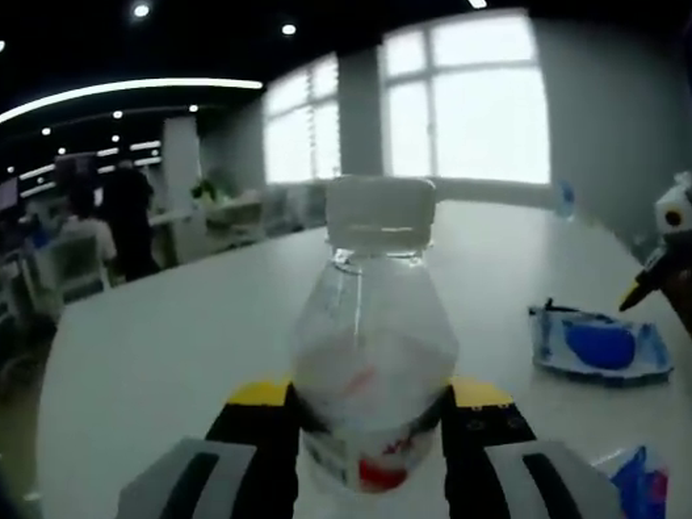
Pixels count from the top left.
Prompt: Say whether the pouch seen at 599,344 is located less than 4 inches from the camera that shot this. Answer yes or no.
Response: no

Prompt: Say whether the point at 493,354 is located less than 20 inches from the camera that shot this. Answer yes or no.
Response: yes

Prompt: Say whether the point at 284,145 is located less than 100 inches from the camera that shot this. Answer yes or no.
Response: no

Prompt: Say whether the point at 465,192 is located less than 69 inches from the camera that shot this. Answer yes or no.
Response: no

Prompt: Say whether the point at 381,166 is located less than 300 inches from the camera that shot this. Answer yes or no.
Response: yes

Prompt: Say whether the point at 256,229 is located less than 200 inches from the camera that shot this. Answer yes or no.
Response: yes

